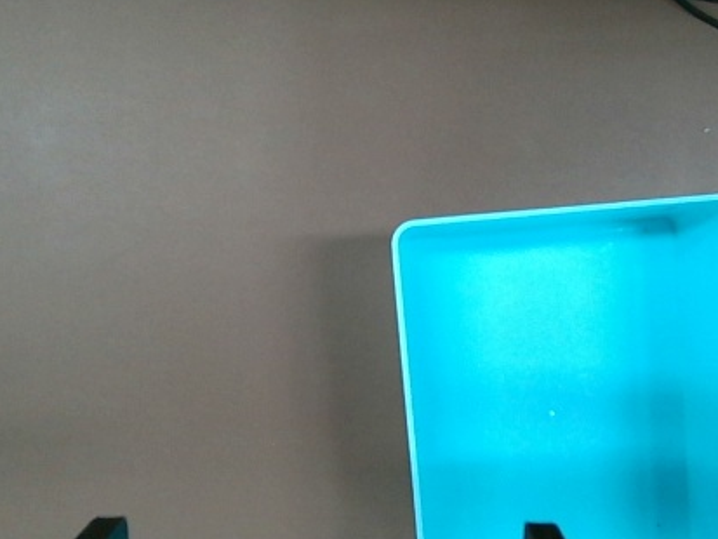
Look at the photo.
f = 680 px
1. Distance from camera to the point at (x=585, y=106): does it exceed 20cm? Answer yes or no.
Yes
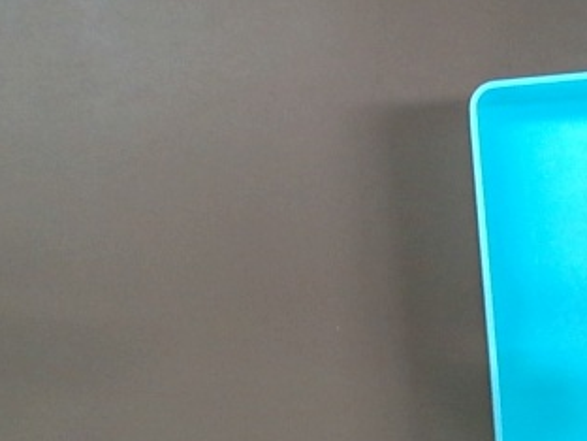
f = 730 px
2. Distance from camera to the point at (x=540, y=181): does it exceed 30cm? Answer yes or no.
Yes
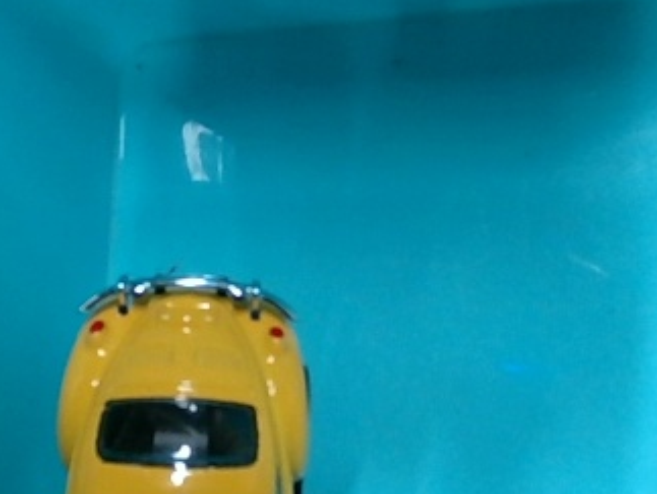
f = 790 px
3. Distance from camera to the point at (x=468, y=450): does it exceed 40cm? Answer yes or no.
No
